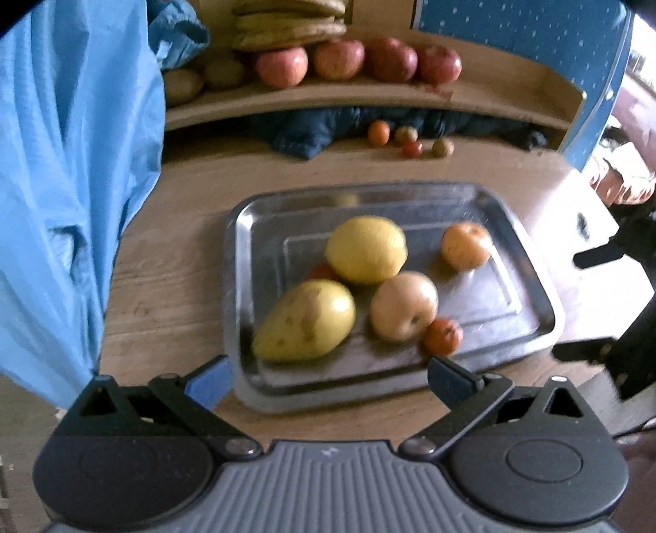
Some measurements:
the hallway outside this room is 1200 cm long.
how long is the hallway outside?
the hallway outside is 1200 cm long.
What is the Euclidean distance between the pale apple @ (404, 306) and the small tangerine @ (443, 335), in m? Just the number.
0.041
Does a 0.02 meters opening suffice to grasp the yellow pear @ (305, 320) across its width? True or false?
false
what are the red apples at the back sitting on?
a curved wooden shelf
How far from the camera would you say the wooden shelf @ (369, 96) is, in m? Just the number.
0.314
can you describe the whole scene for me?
a metal tray holding several yellow and orange fruits sits on a wooden table, with a black and grey gripper in front of it. behind it, a curved wooden shelf holds a row of red apples and some other produce. light blue material hangs on the left, and a darker blue speckled cloth is at the back right.
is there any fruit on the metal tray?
yes, there is
